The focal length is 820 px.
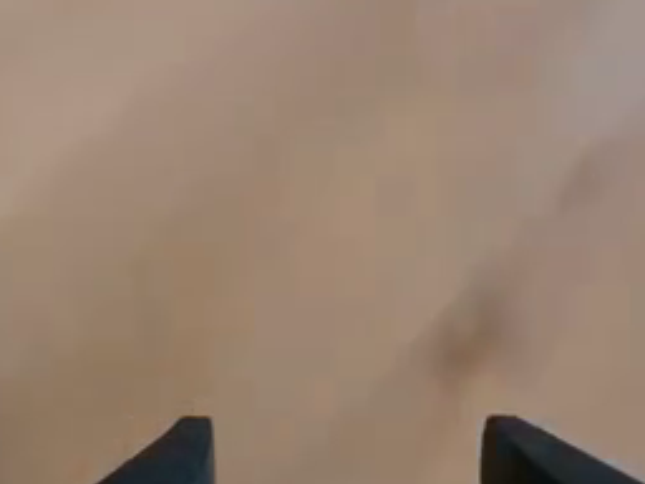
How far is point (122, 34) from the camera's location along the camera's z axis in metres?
0.30

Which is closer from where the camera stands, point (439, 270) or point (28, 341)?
point (28, 341)

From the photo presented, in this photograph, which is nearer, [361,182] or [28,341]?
[28,341]

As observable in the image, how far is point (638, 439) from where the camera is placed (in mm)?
337

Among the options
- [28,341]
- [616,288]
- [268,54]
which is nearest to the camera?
[28,341]

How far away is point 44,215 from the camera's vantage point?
289 mm

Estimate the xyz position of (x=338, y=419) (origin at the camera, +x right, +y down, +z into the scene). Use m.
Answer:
(0.006, 0.068, 0.309)

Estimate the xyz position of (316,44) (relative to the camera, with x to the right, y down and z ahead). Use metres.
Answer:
(-0.003, -0.074, 0.317)

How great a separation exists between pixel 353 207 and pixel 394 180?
0.064 ft

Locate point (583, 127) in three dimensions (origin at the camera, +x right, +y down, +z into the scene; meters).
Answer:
(0.103, -0.045, 0.340)

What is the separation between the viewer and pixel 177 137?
0.991 feet

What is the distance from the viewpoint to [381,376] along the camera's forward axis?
0.31 m

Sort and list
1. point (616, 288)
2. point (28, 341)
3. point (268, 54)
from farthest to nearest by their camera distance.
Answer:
point (616, 288) → point (268, 54) → point (28, 341)

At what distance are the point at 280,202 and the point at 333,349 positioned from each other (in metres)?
0.06

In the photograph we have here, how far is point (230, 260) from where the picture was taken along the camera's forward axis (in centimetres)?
30.3

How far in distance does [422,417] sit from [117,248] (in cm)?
13.3

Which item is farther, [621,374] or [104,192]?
[621,374]

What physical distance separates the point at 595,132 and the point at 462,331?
9.7 centimetres

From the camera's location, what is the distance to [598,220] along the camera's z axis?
13.34 inches

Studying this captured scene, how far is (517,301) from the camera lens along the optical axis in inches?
12.94

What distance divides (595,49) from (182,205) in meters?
0.18

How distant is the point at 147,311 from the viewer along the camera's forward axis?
0.968 feet
